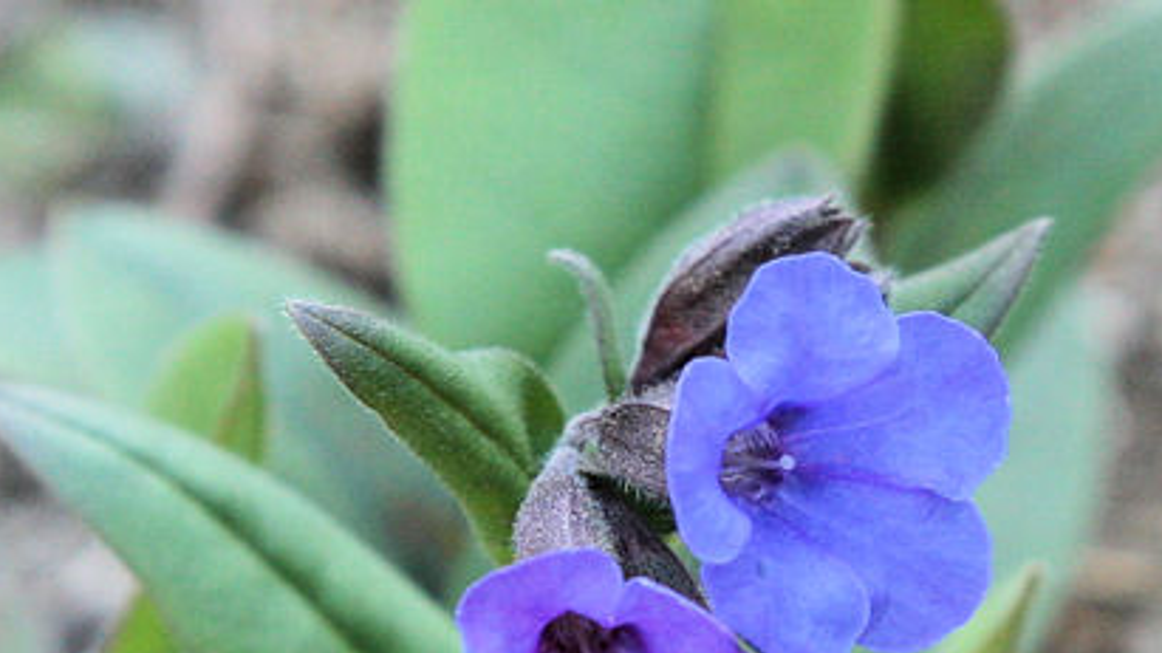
- farther of the fuzzy leaf located at [213, 278] and the flower bud located at [730, 275]: The fuzzy leaf
- which nearer the surface at [988, 213] or the purple flower located at [838, 465]: The purple flower located at [838, 465]
- sensor-to-surface at [1160, 439] distance: 18.9 cm
- point-to-point distance the flower bud located at [730, 275]–the purple flower located at [838, 465]: 1.1 cm
- the surface at [798, 411] depth (from camera): 10.7 cm
